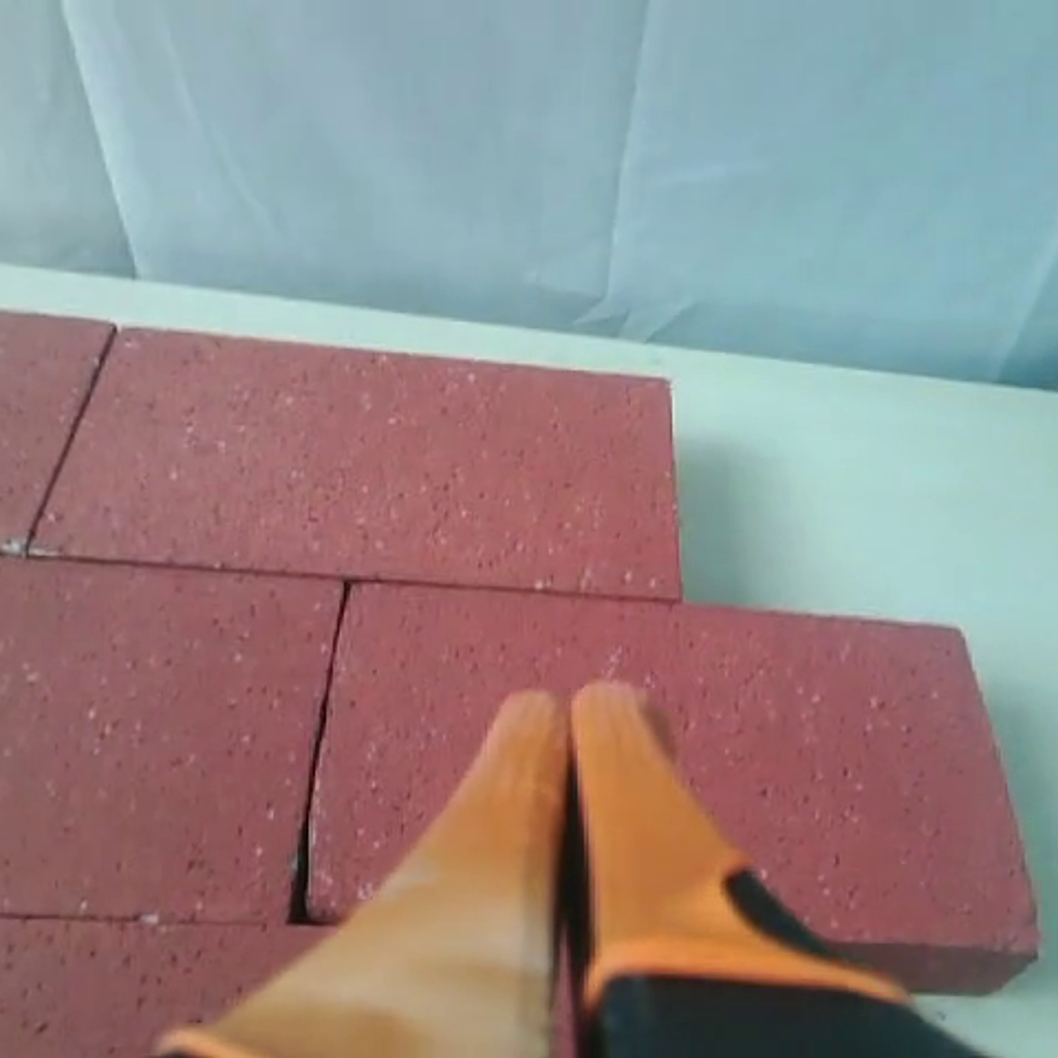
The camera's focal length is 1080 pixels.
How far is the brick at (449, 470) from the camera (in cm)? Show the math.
Real size ≈ 23.5 cm
Opposite edges: (77, 440), (672, 489)
Size in the image = √((672 − 77)² + (489 − 440)²) = 597 px
Distance from the camera = focal length × real size / size in the image = 1080 × 23.5 / 597 = 42.5 cm
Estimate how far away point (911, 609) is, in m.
0.487
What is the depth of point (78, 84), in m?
0.502
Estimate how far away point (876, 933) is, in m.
0.342
